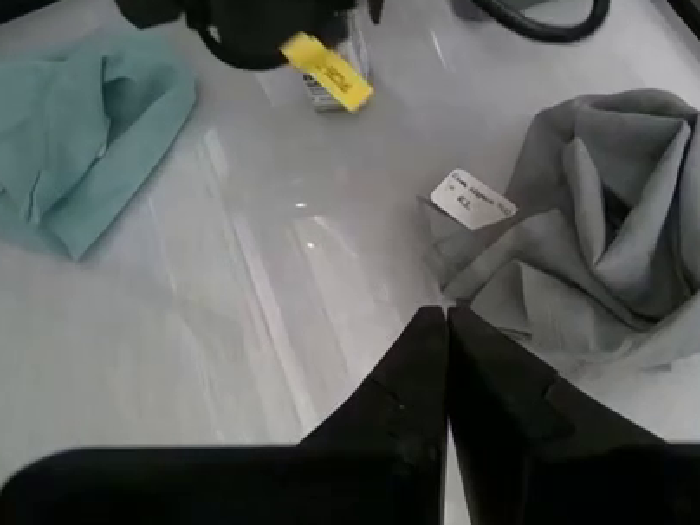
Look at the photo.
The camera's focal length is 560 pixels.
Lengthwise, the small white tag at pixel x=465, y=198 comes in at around 4 cm.
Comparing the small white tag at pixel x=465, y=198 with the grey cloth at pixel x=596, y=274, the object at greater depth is the small white tag.
